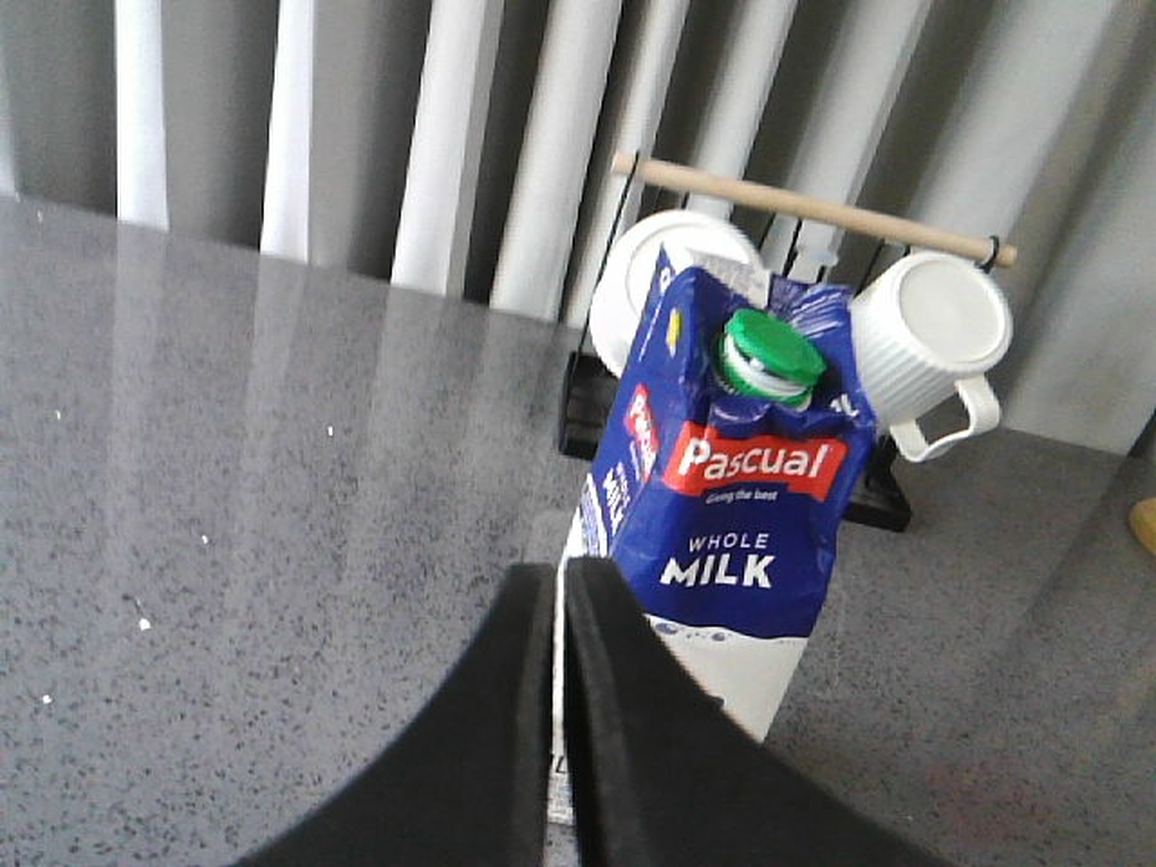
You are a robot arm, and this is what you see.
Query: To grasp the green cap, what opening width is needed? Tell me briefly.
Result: I'd say 2.9 centimetres.
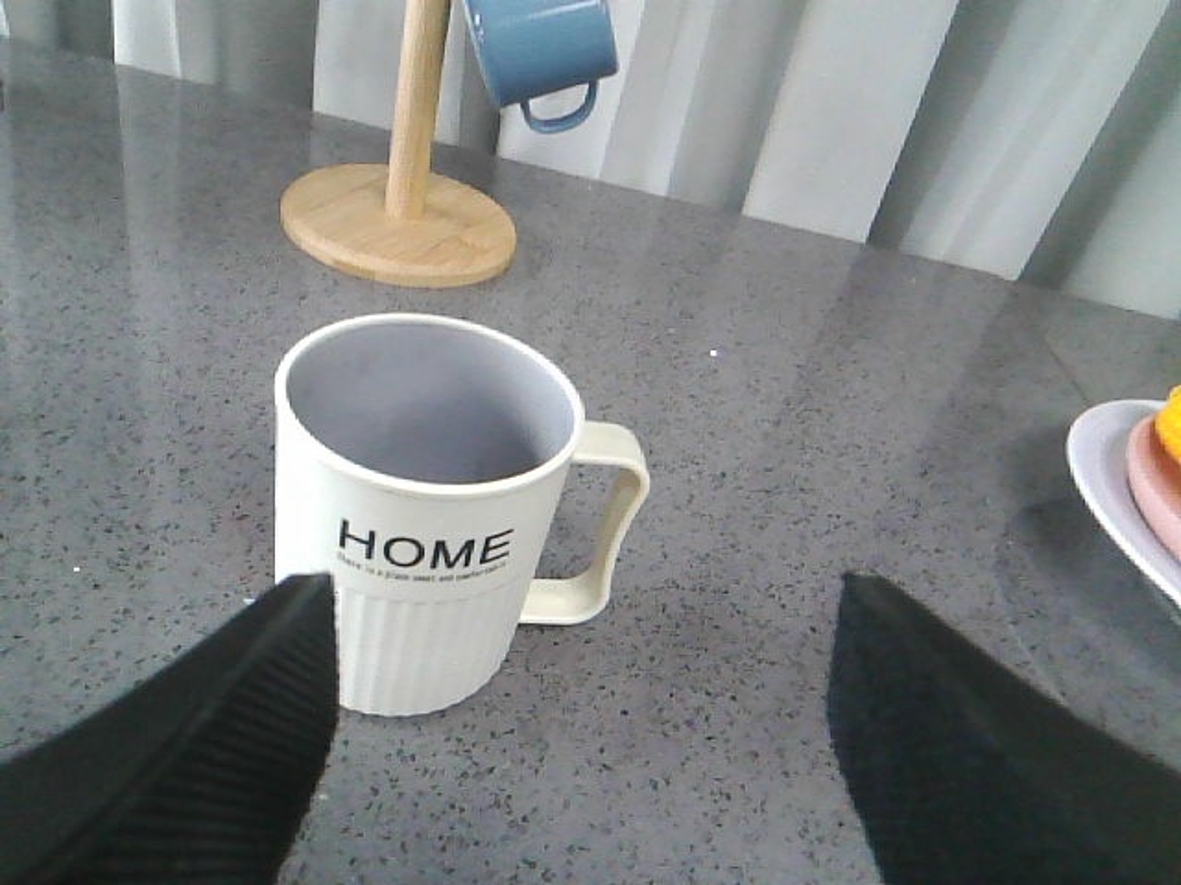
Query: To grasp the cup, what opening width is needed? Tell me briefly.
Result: I'd say 10.3 centimetres.
